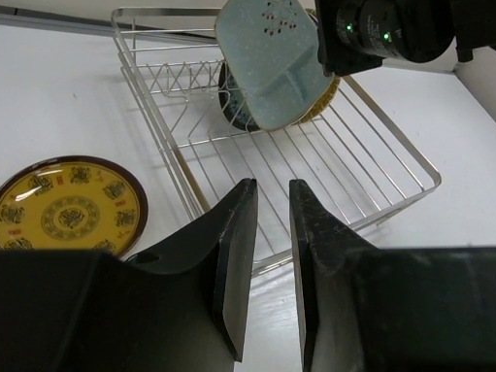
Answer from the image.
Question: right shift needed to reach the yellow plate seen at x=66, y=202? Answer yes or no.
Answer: no

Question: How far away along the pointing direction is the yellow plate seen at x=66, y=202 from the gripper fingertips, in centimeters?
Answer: About 13.1 centimeters along the axis.

